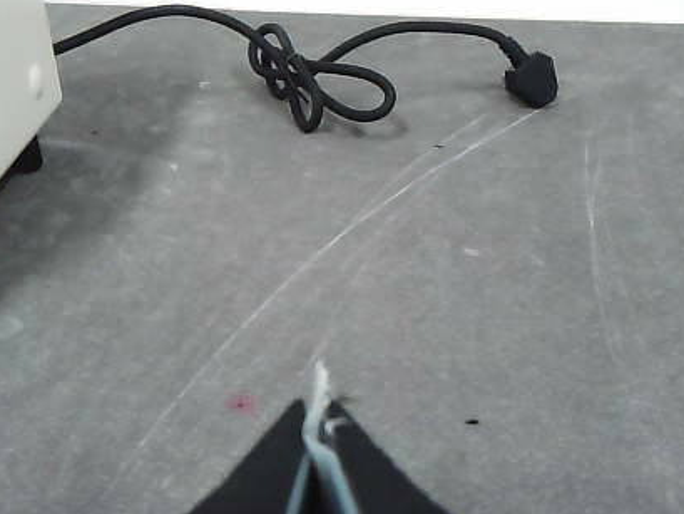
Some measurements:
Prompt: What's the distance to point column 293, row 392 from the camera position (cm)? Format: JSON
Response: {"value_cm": 29.5}

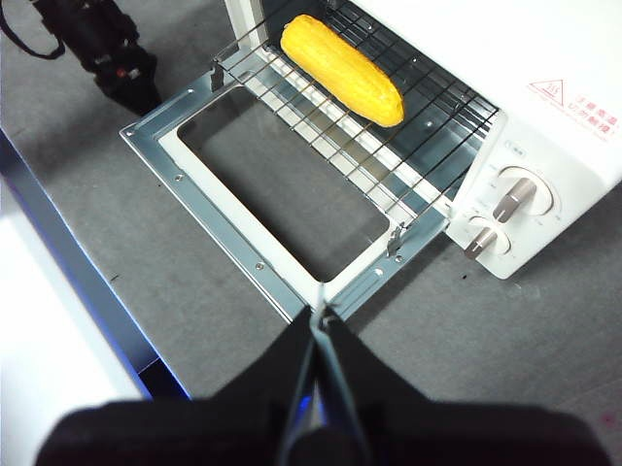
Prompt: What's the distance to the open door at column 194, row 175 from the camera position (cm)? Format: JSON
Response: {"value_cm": 42.0}

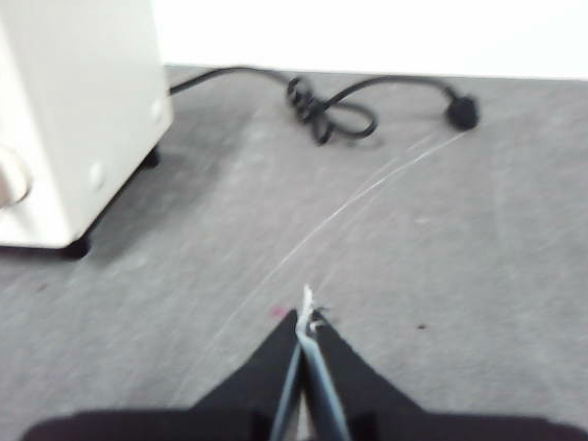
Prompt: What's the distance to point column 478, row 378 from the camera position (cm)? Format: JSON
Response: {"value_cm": 25.0}

